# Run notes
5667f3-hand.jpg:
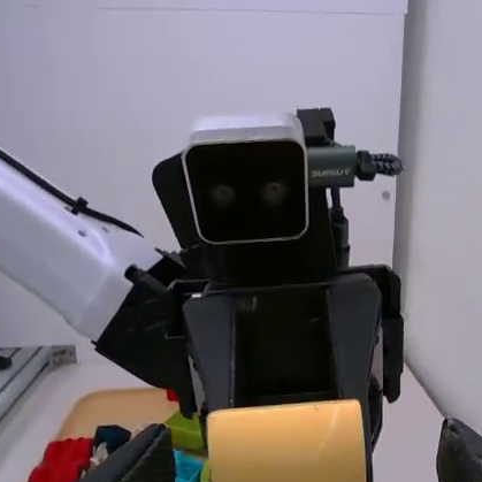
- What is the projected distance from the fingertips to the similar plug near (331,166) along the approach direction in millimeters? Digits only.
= 100
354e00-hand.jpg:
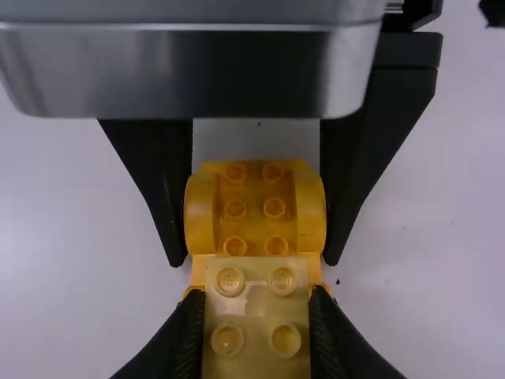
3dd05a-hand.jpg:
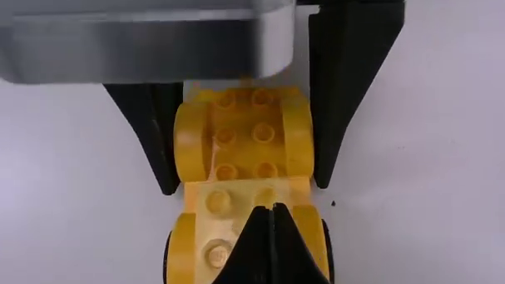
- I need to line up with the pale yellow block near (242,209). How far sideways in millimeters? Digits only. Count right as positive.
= -10
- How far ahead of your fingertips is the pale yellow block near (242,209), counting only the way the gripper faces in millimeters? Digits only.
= 24
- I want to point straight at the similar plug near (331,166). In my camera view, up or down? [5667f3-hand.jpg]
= up
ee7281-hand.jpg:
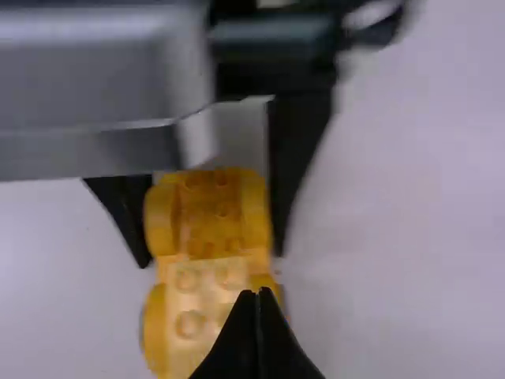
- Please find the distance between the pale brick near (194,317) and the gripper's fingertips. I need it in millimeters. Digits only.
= 40
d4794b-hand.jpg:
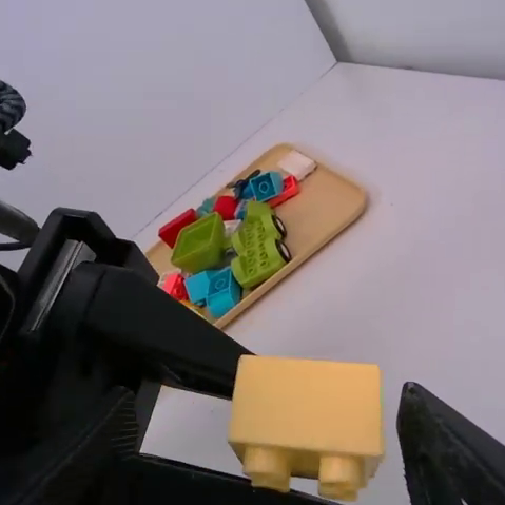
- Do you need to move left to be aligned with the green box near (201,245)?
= yes
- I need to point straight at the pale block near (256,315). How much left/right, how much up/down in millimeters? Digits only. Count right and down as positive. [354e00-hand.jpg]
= (+0, +2)
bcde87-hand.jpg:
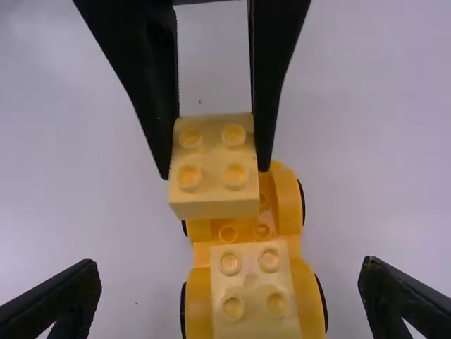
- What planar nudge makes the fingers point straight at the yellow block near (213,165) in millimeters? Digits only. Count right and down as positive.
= (-5, -31)
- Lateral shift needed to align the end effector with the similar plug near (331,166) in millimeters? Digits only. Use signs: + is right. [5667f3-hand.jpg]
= +10
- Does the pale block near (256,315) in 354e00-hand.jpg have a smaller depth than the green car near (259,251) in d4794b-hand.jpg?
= yes
